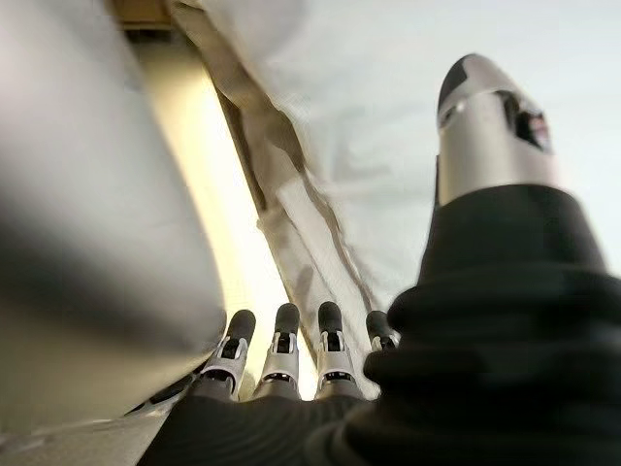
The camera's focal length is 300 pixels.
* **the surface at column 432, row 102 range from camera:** 281 mm
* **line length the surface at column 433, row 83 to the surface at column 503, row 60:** 80 mm
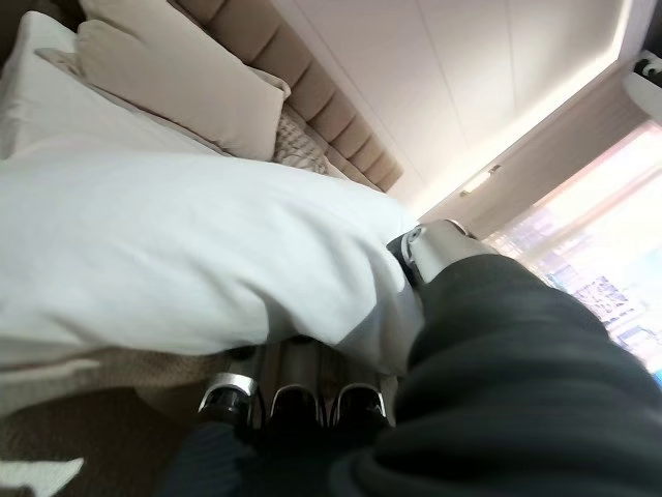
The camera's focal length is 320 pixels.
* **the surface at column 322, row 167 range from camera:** 1302 mm
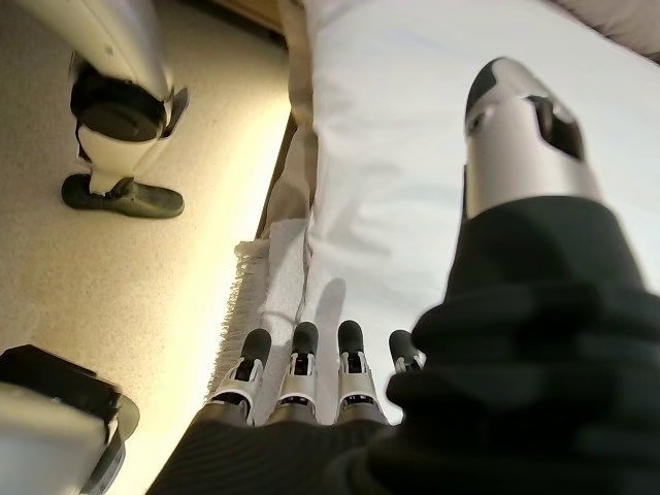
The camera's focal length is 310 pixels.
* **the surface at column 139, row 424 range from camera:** 416 mm
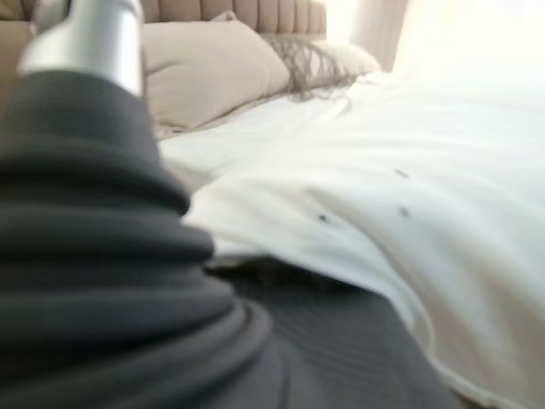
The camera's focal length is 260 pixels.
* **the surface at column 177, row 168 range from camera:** 478 mm
